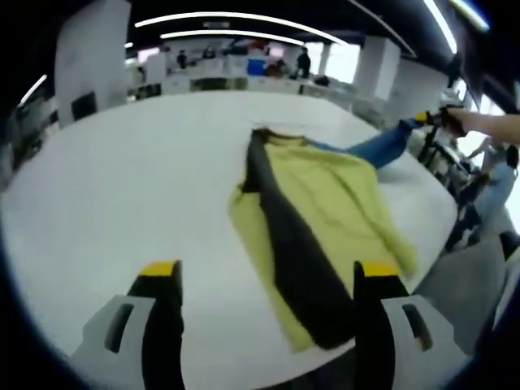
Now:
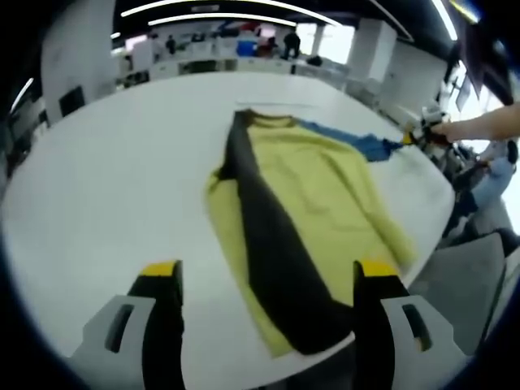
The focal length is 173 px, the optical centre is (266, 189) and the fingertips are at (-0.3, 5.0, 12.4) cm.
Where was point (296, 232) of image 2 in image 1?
[314, 238]
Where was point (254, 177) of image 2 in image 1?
[275, 191]
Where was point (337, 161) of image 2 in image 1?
[346, 177]
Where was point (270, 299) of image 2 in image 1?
[294, 298]
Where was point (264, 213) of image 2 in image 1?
[288, 223]
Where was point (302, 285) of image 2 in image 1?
[323, 284]
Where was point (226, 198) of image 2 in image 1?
[250, 209]
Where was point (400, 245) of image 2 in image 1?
[404, 253]
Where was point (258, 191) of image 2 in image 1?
[280, 203]
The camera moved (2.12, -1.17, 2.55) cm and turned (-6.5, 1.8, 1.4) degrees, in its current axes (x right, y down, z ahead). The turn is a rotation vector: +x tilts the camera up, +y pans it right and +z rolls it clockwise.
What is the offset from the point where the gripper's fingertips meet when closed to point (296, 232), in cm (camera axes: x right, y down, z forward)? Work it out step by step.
In image 1: (314, 238)
Lens distortion: too large to triangulate
Depth by eye ≈ 18.8 cm
Right of the camera ≈ 3.4 cm
Down from the camera ≈ 4.8 cm
From the fingertips = (right, down, depth) − fingertips = (3.4, 4.8, 18.8) − (-0.3, 5.0, 12.4) = (3.7, -0.2, 6.4) cm
Would the fingertips close on that exact spot? no
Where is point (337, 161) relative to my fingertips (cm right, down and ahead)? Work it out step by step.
In image 1: (346, 177)
Lens distortion: small
Without the rotation = (346, 177) rotated by (6.5, -1.8, -1.4) degrees = (340, 155)
Parallax in y = 155 − 161 = -6 px, too small to triangulate
Depth by eye ≈ 31.4 cm
Right of the camera ≈ 13.8 cm
Down from the camera ≈ -5.5 cm
From the fingertips = (right, down, depth) − fingertips = (13.8, -5.5, 31.4) − (-0.3, 5.0, 12.4) = (14.1, -10.5, 19.0) cm
Would the fingertips close on that exact spot? no
